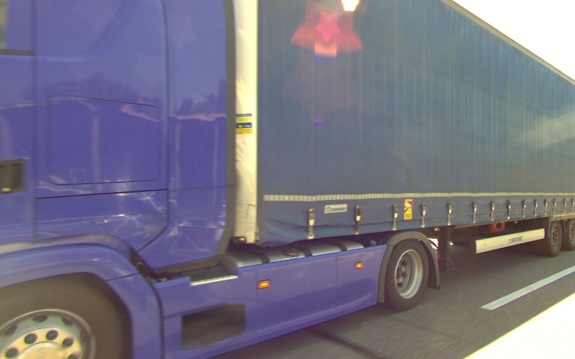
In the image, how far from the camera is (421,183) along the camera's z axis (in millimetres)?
4594

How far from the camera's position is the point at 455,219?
5135 mm

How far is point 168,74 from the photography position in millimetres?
2815

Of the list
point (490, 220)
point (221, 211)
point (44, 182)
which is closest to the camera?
point (44, 182)

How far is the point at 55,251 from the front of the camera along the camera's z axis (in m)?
2.35

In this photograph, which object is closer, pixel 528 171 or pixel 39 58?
pixel 39 58

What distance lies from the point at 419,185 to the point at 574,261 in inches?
198

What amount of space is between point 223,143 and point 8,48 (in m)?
1.41

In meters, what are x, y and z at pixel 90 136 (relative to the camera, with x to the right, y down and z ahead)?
(-1.25, -0.26, 2.46)

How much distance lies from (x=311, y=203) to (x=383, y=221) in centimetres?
111

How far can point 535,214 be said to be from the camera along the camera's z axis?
278 inches

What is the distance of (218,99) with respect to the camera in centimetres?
303

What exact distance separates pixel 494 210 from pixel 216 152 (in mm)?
4919

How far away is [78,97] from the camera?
244 cm

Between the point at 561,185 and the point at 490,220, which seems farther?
the point at 561,185

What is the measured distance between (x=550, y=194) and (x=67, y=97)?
837 centimetres

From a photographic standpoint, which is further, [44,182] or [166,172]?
[166,172]

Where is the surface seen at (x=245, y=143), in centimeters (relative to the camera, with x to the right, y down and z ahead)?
(-35, -29, 317)

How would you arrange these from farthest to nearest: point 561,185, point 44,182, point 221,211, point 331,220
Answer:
point 561,185 → point 331,220 → point 221,211 → point 44,182

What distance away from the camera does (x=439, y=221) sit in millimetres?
4886

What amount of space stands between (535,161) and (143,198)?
283 inches

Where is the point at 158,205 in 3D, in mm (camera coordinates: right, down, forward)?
(-911, 175, 2720)

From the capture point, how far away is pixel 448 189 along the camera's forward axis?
16.5ft
